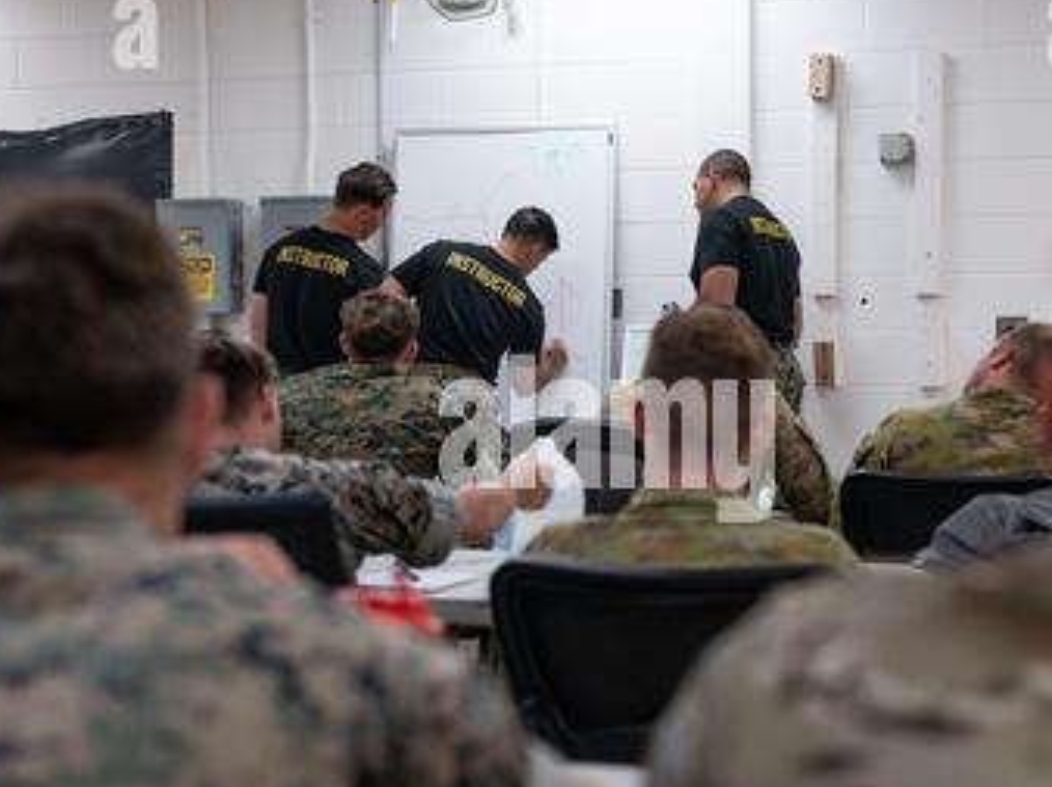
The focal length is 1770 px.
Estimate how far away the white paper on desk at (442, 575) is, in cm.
295.9
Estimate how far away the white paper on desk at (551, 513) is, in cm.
363.2
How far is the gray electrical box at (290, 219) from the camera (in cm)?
695.7
